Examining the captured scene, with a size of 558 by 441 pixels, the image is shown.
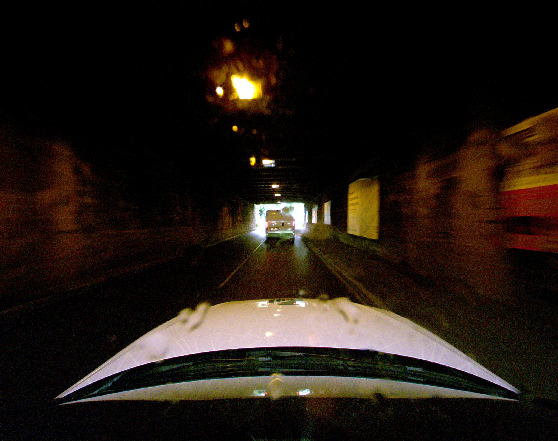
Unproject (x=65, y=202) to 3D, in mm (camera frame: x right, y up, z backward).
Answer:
(-5209, 394, -5004)

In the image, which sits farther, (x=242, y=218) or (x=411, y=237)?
(x=242, y=218)

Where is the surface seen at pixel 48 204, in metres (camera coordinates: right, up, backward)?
(-5.22, 0.32, -4.64)

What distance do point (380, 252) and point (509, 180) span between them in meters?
4.45

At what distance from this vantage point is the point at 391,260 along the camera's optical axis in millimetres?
6349

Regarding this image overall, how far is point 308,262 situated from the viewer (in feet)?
24.0

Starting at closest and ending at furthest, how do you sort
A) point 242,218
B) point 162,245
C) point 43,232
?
point 43,232, point 162,245, point 242,218

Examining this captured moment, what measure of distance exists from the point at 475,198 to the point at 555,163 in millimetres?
1155

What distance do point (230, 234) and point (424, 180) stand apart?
1712 cm

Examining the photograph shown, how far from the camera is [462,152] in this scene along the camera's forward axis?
401 cm

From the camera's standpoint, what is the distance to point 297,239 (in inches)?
599

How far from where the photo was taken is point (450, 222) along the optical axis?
428cm

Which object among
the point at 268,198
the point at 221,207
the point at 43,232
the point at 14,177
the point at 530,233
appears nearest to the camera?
the point at 530,233

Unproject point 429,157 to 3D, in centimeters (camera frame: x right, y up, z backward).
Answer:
(347, 145, -493)

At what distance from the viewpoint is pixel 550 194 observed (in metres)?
2.66

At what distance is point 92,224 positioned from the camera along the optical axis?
5.69 meters

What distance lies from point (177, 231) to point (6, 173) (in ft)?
21.1

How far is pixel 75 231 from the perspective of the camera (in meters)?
5.25

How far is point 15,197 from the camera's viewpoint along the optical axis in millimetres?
4089

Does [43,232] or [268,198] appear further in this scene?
[268,198]

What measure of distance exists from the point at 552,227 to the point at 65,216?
29.2 ft

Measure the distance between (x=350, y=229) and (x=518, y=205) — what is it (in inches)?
297
